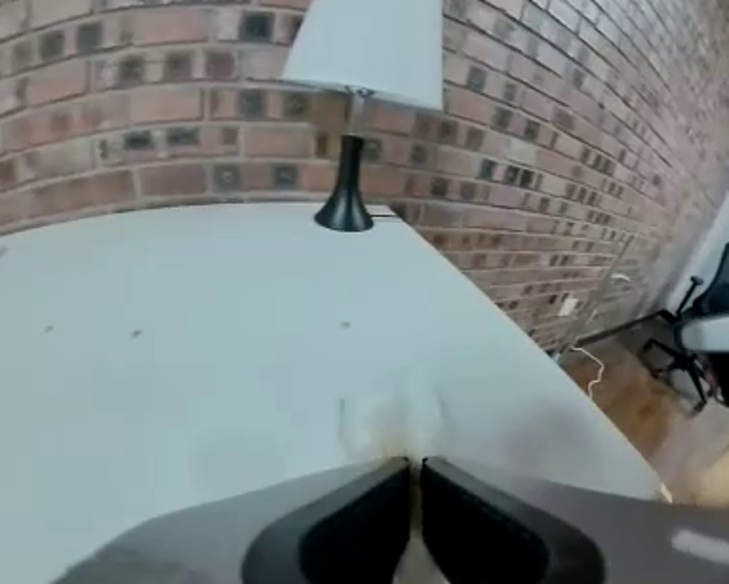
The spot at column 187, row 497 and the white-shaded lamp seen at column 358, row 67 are 0.39 meters apart.
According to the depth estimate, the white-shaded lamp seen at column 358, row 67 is 0.27 meters from the camera.
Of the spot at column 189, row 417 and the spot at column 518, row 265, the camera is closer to the spot at column 189, row 417.
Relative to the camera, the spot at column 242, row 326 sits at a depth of 0.24 meters.
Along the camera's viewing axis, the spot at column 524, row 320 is 1.03 meters out.
